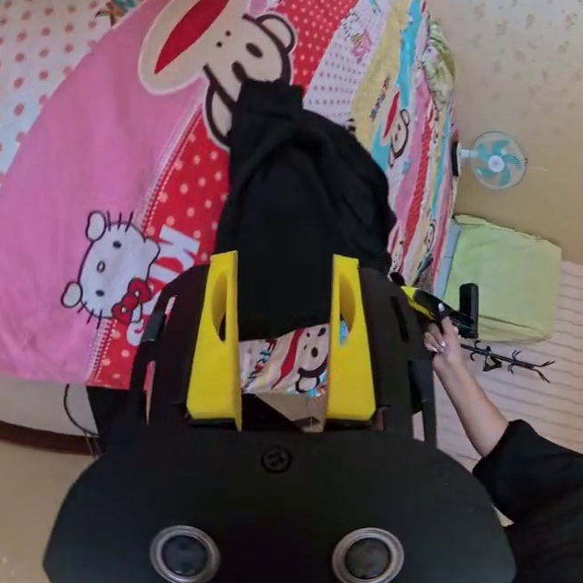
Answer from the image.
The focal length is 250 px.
Operator: Tell me the distance from the camera to point (230, 81). Use centimeters.
Robot: 21.7
Operator: Tell me the distance from the camera to point (355, 154). Use centimeters.
Robot: 39.5
Operator: Tell me the distance from the camera to point (509, 326). Use centimeters.
Robot: 185.3
Operator: Tell me the distance from the camera to point (241, 201). Use centimeters.
Robot: 26.5
Operator: Tell me the distance from the camera to point (395, 110). Use centimeters.
Robot: 53.3
